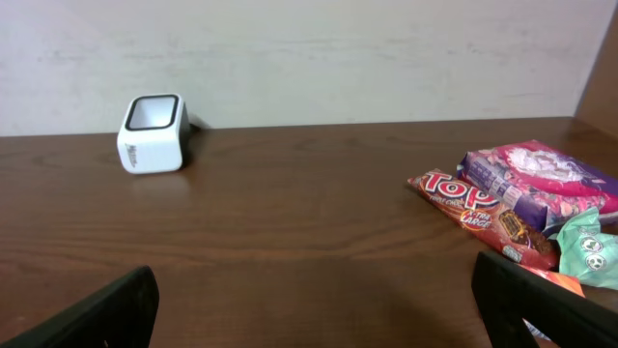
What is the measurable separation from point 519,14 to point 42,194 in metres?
0.794

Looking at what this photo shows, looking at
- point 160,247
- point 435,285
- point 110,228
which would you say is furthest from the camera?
point 110,228

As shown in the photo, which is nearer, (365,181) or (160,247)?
(160,247)

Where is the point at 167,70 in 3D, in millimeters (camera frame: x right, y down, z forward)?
(-248, -183, 558)

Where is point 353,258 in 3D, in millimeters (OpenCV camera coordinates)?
(49, 88, 320)

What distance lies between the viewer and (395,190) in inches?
16.51

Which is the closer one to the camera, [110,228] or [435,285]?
[435,285]

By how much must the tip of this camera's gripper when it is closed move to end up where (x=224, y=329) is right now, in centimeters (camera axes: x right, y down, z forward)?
(-6.7, 9.4, 16.2)

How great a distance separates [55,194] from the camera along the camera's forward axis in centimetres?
43.0

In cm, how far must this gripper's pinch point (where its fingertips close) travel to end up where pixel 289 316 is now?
19.3

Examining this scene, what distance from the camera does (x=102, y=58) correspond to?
0.545 m

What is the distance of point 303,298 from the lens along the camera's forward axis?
0.280 metres

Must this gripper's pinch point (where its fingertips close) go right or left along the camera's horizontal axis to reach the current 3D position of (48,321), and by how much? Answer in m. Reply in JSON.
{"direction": "left", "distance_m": 0.053}

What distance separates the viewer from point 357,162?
486 millimetres

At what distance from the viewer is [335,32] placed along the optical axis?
53.0 centimetres

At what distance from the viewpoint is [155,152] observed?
1.494 feet

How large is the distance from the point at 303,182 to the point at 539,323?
38.0 cm

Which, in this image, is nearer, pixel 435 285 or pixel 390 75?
pixel 435 285

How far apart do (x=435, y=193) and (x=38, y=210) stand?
1.650ft

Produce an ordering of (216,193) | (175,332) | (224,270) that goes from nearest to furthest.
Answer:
(175,332)
(224,270)
(216,193)

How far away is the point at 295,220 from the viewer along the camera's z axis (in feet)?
1.219

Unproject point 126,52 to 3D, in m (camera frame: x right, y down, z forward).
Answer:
(-0.312, -0.209, 0.541)

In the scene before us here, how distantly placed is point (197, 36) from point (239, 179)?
0.268 m

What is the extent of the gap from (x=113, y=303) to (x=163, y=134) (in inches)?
16.40

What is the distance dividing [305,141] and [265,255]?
0.273m

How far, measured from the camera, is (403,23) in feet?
1.727

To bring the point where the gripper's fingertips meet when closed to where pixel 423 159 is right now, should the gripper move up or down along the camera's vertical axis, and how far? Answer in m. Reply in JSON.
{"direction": "up", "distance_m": 0.054}
